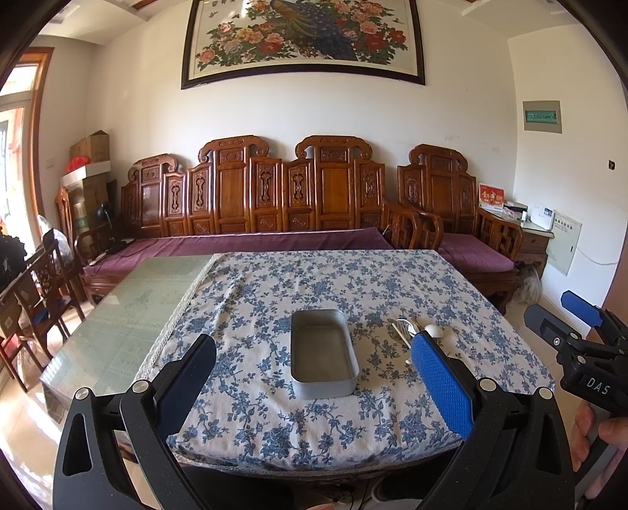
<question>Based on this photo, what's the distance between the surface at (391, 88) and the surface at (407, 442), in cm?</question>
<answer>around 193.6 cm</answer>
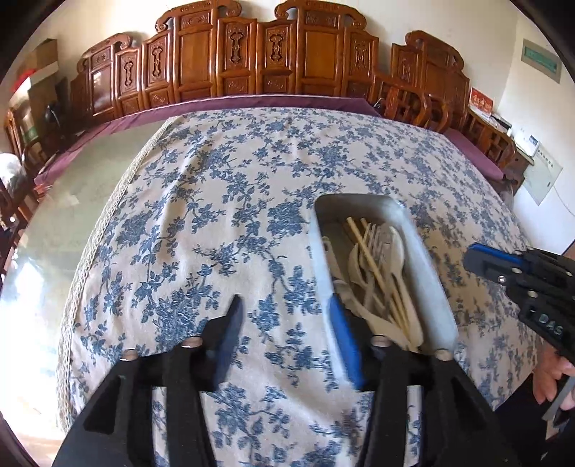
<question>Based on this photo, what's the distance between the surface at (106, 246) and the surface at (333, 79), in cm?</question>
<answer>around 131.5 cm</answer>
